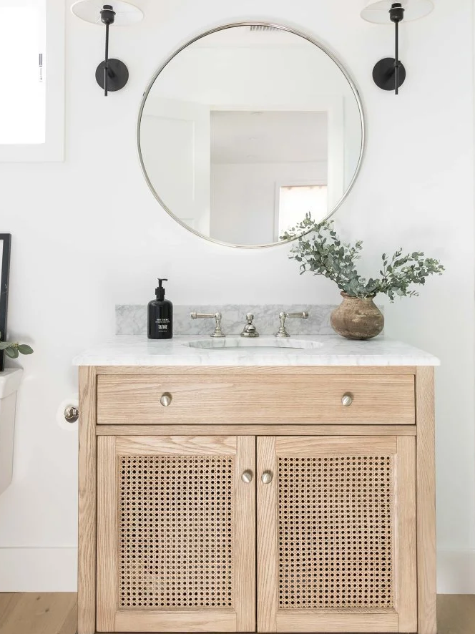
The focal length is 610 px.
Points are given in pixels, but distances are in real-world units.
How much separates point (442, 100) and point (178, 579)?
5.72ft

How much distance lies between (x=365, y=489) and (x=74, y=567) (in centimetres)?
113

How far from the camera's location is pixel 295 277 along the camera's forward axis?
2.11 m

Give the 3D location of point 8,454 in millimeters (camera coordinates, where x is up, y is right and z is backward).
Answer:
(-465, -777, -2062)

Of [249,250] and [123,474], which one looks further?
[249,250]

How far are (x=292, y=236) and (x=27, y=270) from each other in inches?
36.5

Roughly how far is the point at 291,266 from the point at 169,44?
863 mm

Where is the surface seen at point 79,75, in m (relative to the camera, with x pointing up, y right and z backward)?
(0.83, -0.54, -2.12)

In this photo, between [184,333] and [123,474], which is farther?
[184,333]

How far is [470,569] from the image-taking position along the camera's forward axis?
206 centimetres

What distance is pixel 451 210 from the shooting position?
208 centimetres

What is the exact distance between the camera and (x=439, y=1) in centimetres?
208

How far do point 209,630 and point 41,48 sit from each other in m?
2.01

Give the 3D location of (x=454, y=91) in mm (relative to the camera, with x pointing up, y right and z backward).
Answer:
(774, 748, -2086)

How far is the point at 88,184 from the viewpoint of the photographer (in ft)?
6.93

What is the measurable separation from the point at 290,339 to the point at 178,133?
2.63ft

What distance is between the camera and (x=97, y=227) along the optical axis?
6.94 feet

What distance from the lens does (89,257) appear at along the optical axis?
212 cm

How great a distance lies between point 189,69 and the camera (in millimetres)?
2088

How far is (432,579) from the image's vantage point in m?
1.50
